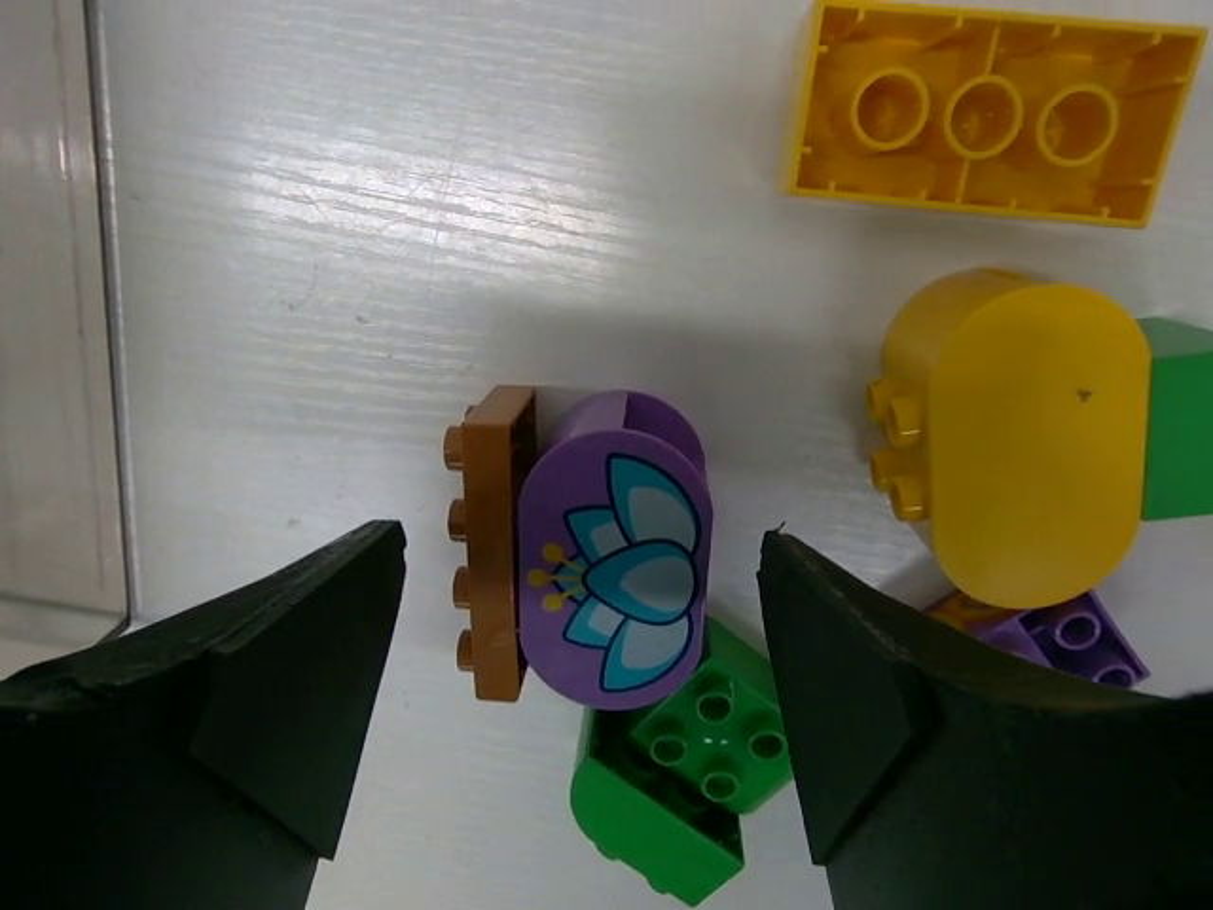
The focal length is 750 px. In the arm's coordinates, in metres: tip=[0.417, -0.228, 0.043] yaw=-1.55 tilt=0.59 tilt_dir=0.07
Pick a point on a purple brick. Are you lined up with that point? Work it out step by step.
Purple brick: at (1062, 636)
Where the gripper would land: (576, 545)
Offset right in the image ~ 0.104 m
Offset up in the image ~ -0.023 m
Image right, in the arm's axes = (cos(yaw), sin(yaw)) = (cos(-1.55), sin(-1.55)) = (0.021, -1.000)
Image up, in the arm's axes = (-sin(yaw), cos(yaw)) = (1.000, 0.021)
Move = offset right * image right + offset up * image up = 0.104 * (0.021, -1.000) + (-0.023) * (1.000, 0.021) = (-0.021, -0.104) m
Goal = tip + move = (0.417, -0.228) + (-0.021, -0.104) = (0.396, -0.332) m
Distance to move = sqrt((-0.021)**2 + (-0.104)**2) = 0.106 m
Lined up (within 0.02 m)? 0.106 >= 0.02, so no
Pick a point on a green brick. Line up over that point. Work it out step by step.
Green brick: at (692, 778)
Where the gripper would land: (576, 545)
Offset right in the image ~ 0.026 m
Offset up in the image ~ -0.065 m
Image right, in the arm's axes = (cos(yaw), sin(yaw)) = (cos(-1.55), sin(-1.55)) = (0.021, -1.000)
Image up, in the arm's axes = (-sin(yaw), cos(yaw)) = (1.000, 0.021)
Move = offset right * image right + offset up * image up = 0.026 * (0.021, -1.000) + (-0.065) * (1.000, 0.021) = (-0.064, -0.027) m
Goal = tip + move = (0.417, -0.228) + (-0.064, -0.027) = (0.353, -0.255) m
Distance to move = sqrt((-0.064)**2 + (-0.027)**2) = 0.069 m
Lined up to begin with (within 0.02 m)? 0.069 >= 0.02, so no
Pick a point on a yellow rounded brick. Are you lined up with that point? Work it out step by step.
Yellow rounded brick: at (1024, 436)
Where the gripper would land: (576, 545)
Offset right in the image ~ 0.082 m
Offset up in the image ~ 0.024 m
Image right, in the arm's axes = (cos(yaw), sin(yaw)) = (cos(-1.55), sin(-1.55)) = (0.021, -1.000)
Image up, in the arm's axes = (-sin(yaw), cos(yaw)) = (1.000, 0.021)
Move = offset right * image right + offset up * image up = 0.082 * (0.021, -1.000) + 0.024 * (1.000, 0.021) = (0.026, -0.081) m
Goal = tip + move = (0.417, -0.228) + (0.026, -0.081) = (0.443, -0.309) m
Distance to move = sqrt(0.026**2 + (-0.081)**2) = 0.085 m
Lined up (within 0.02 m)? 0.085 >= 0.02, so no
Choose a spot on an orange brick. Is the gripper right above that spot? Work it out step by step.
Orange brick: at (986, 114)
Where the gripper would land: (576, 545)
Offset right in the image ~ 0.072 m
Offset up in the image ~ 0.081 m
Image right, in the arm's axes = (cos(yaw), sin(yaw)) = (cos(-1.55), sin(-1.55)) = (0.021, -1.000)
Image up, in the arm's axes = (-sin(yaw), cos(yaw)) = (1.000, 0.021)
Move = offset right * image right + offset up * image up = 0.072 * (0.021, -1.000) + 0.081 * (1.000, 0.021) = (0.083, -0.070) m
Goal = tip + move = (0.417, -0.228) + (0.083, -0.070) = (0.500, -0.298) m
Distance to move = sqrt(0.083**2 + (-0.070)**2) = 0.109 m
Lined up (within 0.02 m)? 0.109 >= 0.02, so no
